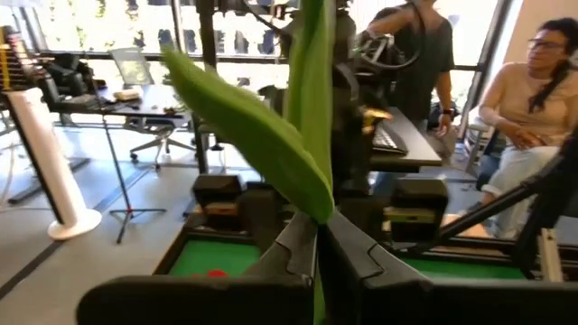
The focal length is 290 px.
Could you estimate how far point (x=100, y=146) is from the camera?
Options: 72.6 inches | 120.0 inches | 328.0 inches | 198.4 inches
120.0 inches
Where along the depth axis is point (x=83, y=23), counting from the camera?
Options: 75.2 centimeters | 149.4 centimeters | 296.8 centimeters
296.8 centimeters
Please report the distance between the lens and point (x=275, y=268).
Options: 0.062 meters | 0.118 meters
0.062 meters
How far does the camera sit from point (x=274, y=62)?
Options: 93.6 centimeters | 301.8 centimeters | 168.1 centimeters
301.8 centimeters
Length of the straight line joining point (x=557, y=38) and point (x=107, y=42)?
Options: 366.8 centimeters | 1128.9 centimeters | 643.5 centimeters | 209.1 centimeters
366.8 centimeters
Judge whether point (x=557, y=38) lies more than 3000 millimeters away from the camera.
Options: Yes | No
No
